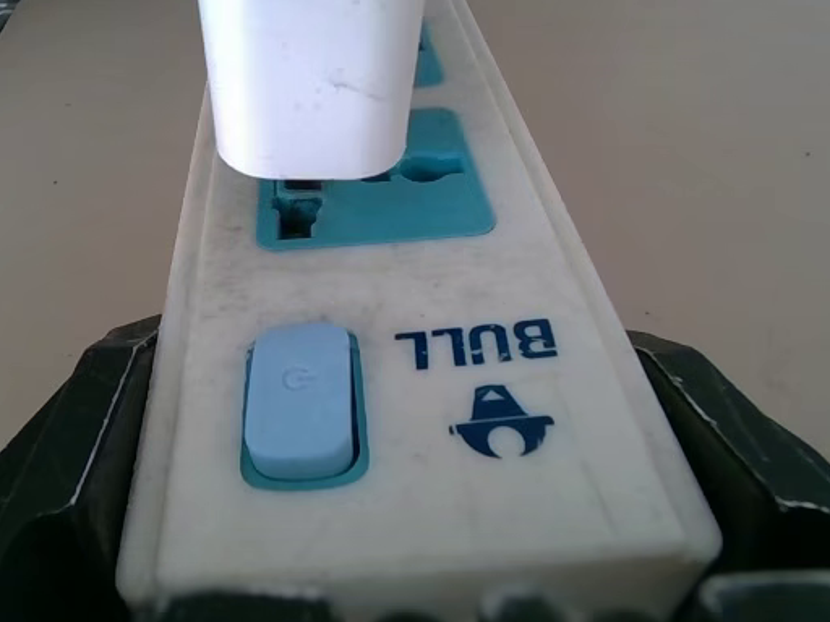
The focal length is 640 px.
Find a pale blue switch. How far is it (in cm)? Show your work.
Pixel: (297, 397)
Endpoints: (299, 324), (299, 480)
Apparent size = 480 - 324 = 156 px
Physical size ≈ 1.7 cm
Depth = focal length * physical size / apparent size = 640 * 1.7 / 156 = 7.0 cm
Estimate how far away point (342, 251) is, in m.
0.085
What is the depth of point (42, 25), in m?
0.242
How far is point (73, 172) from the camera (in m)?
0.178
